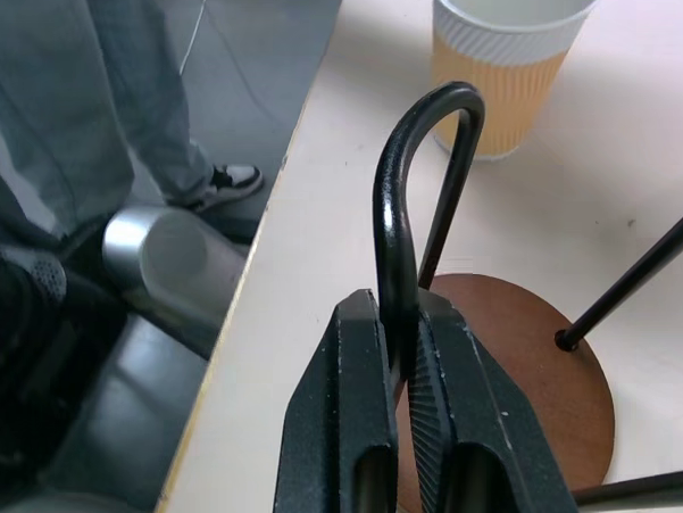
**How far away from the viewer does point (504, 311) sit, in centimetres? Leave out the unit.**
20.4

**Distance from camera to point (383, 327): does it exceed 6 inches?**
No.

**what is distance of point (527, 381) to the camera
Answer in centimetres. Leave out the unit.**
18.7

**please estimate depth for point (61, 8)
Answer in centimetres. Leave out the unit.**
56.9

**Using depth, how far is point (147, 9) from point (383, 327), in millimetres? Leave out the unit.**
868

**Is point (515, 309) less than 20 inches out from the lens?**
Yes.

